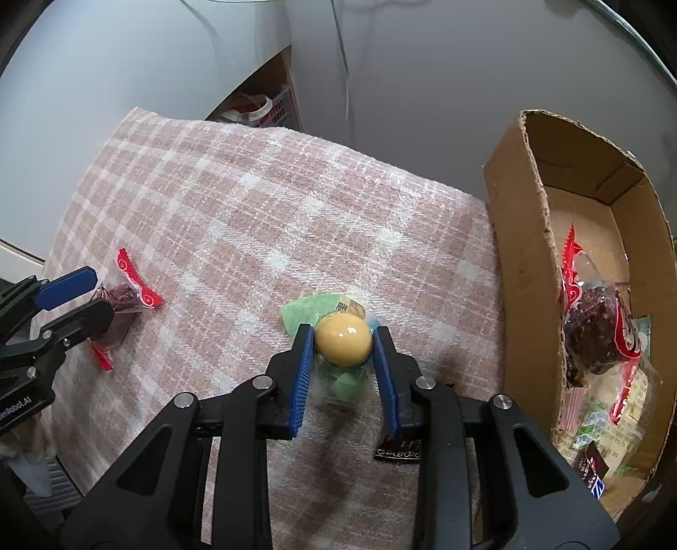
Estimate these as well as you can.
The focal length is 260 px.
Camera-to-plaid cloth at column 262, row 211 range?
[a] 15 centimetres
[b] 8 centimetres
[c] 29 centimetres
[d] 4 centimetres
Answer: [a]
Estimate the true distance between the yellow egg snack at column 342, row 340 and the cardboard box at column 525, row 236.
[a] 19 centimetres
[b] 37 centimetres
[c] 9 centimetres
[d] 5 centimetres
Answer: [c]
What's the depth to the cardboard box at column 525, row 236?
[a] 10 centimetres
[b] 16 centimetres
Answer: [a]
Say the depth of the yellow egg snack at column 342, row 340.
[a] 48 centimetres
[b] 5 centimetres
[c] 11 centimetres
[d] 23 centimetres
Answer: [c]
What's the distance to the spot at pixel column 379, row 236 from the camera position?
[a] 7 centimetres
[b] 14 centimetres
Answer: [b]
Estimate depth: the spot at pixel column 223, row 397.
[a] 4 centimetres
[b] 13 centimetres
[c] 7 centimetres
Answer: [c]
